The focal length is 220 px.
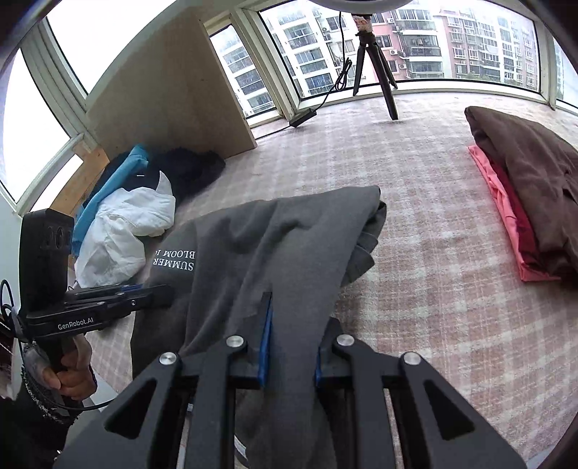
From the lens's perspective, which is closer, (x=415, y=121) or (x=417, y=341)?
(x=417, y=341)

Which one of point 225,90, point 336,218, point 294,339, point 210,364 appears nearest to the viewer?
point 210,364

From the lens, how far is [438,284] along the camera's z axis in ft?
0.554

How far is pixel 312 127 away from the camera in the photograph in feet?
1.421

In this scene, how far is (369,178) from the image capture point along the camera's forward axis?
0.281 m

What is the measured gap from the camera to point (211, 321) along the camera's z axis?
14.5cm

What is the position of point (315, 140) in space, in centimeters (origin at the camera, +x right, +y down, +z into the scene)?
(4.9, -19.1, 39.3)

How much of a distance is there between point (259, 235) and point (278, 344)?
0.283ft

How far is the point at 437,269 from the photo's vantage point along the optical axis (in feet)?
0.581

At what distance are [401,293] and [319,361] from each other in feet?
0.471

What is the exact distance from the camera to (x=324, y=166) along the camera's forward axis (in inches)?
13.10

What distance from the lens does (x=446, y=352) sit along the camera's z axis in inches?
5.20

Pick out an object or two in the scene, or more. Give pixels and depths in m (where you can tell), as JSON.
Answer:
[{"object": "ring-light tripod", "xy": [375, 64]}, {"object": "folded brown garment", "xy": [531, 173]}, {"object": "wooden panel", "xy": [169, 93], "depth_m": 0.392}]

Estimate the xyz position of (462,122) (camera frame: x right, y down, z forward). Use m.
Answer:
(0.326, -0.222, 0.278)

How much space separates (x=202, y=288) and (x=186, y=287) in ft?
0.084

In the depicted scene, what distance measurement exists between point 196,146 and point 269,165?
0.764 ft

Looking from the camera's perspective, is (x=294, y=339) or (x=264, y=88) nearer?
(x=294, y=339)

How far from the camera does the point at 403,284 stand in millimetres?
185
